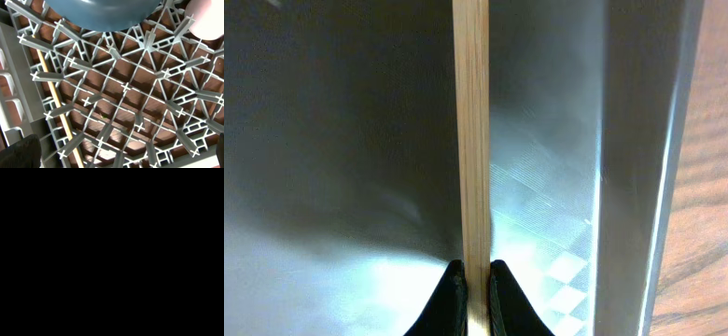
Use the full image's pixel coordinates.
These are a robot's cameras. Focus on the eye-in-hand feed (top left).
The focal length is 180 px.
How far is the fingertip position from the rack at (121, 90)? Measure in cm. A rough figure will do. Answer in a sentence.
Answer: From the end effector fingertips to the rack at (121, 90) it is 22 cm.
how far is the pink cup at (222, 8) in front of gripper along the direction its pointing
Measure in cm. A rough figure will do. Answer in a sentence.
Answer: The pink cup at (222, 8) lies ahead of the gripper tips, along the gripper axis, by 16 cm.
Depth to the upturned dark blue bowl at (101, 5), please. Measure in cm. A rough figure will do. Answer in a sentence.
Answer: From the look of it, the upturned dark blue bowl at (101, 5) is 22 cm from the camera.
